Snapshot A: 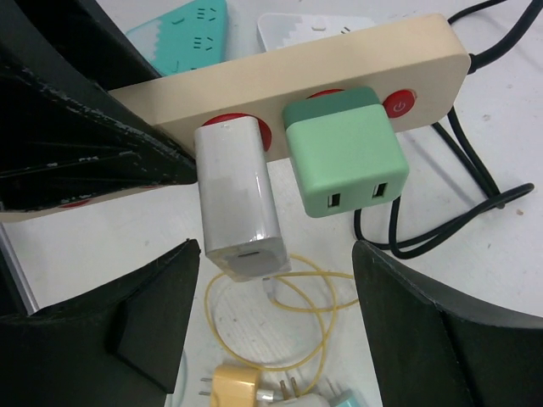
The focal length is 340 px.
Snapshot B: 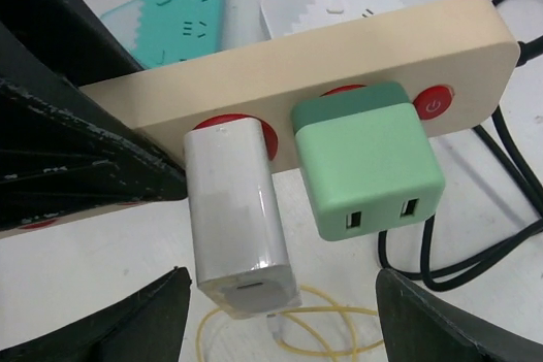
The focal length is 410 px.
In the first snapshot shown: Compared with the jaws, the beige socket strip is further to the right in the image.
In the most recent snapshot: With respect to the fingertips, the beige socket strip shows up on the right side of the frame.
